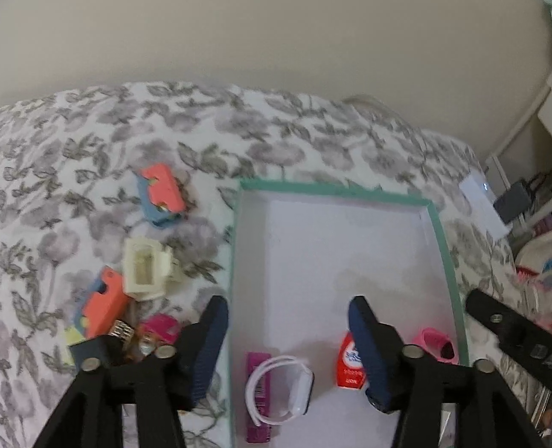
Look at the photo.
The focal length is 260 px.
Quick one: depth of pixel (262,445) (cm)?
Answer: 15.9 centimeters.
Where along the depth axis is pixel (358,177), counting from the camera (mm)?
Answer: 318 millimeters.
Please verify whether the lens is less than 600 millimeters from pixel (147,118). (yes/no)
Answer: Yes.
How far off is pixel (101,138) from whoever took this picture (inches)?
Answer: 12.0 inches.
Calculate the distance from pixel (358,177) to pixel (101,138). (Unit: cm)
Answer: 36.4 centimeters.
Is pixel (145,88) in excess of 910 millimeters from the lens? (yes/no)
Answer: No.
